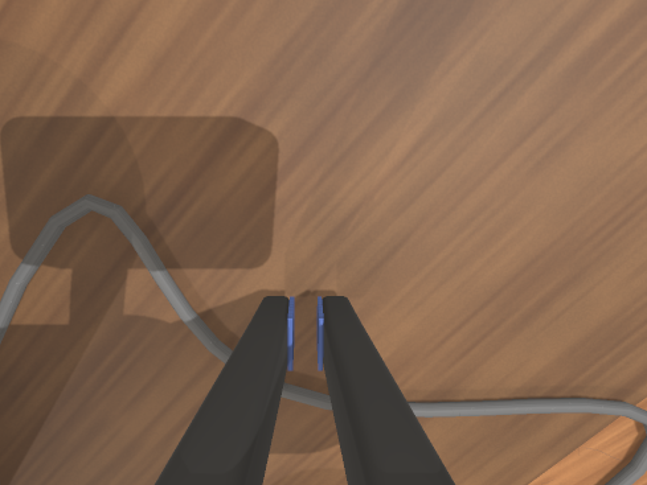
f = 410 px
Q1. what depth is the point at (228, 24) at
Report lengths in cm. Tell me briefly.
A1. Roughly 11.2 centimeters.

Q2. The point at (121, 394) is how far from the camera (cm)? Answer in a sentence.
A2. The camera is 14.3 centimeters from the point at (121, 394).

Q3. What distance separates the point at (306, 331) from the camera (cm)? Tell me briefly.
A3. 13.8 centimeters, roughly.

